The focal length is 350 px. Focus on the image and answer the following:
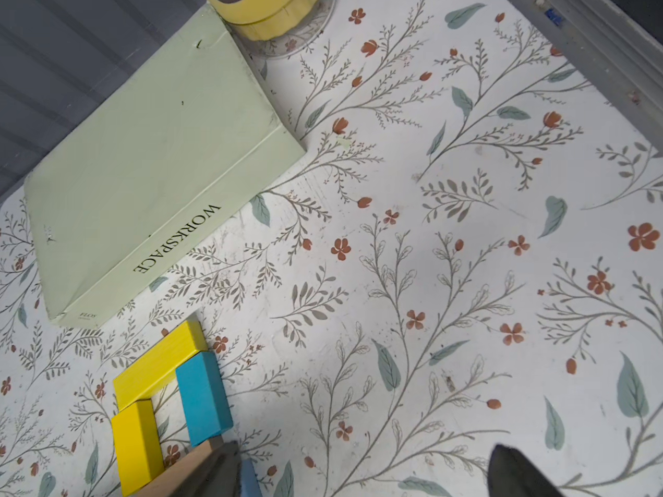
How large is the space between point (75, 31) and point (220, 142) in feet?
0.946

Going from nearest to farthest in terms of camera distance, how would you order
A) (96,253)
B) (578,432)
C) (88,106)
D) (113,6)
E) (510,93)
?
1. (578,432)
2. (510,93)
3. (96,253)
4. (113,6)
5. (88,106)

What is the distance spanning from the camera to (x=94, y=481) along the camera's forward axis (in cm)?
32.4

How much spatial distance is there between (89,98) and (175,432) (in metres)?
0.434

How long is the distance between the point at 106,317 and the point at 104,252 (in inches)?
2.74

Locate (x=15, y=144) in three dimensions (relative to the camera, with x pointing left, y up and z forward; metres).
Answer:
(0.419, 0.129, 0.527)

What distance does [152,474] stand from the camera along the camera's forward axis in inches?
11.20

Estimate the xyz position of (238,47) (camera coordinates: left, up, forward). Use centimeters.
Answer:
(8.1, 16.9, 33.8)

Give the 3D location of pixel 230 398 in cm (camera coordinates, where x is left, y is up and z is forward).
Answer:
(7.9, -11.3, 28.7)

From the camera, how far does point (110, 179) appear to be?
0.361 m

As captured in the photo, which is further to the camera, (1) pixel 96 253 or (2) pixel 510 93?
(1) pixel 96 253

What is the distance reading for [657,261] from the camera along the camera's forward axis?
0.612 ft

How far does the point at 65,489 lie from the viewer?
33.5 centimetres

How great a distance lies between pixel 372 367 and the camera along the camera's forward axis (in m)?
0.244

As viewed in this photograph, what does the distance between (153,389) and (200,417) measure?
2.40 inches

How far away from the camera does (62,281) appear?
350 millimetres

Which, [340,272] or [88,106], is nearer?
[340,272]

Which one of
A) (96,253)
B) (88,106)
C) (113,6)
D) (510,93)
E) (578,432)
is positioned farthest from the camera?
(88,106)

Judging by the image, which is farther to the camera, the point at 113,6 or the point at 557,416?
the point at 113,6

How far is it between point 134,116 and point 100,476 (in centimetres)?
31.1

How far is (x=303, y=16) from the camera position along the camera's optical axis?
0.337 m

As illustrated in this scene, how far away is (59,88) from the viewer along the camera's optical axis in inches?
19.38

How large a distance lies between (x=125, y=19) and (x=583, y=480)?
604 mm
